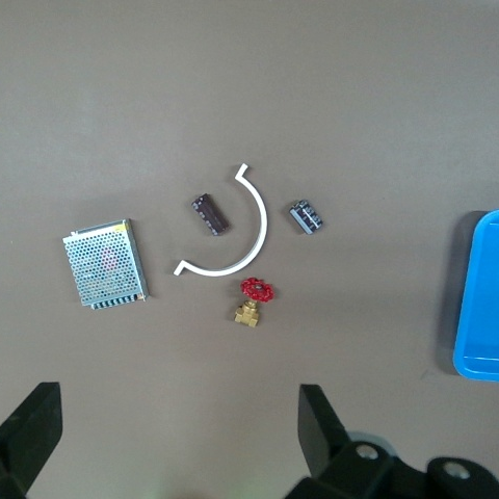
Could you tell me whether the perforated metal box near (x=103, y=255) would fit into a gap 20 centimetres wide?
Yes
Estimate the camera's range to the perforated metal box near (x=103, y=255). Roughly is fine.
61 centimetres
